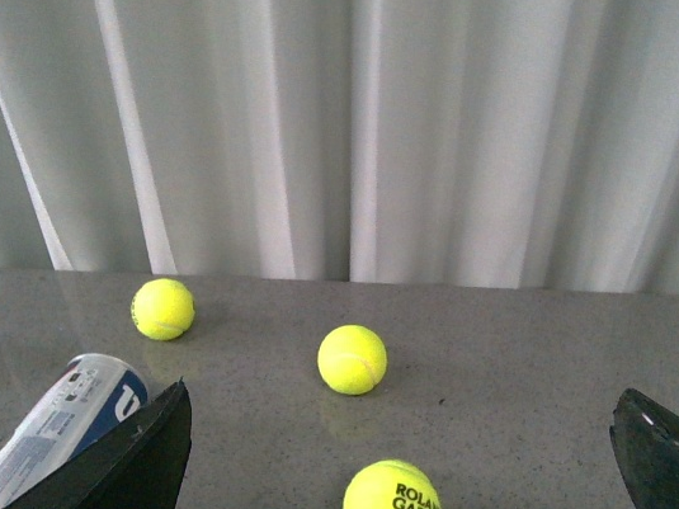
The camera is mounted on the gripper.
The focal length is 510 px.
Q1. Quick one: in the hand's frame, is the tennis can at [53, 434] up or down from the tool line, and how far?
A1. Go 207 mm down.

Q2. Tell me the along-axis distance from the gripper's tips to the tennis can at [53, 434].
A2. 186 mm ahead.

Q3. Should you shift left or right to be lined up with the tennis can at [53, 434]?
A3. For the tennis can at [53, 434], it's left.

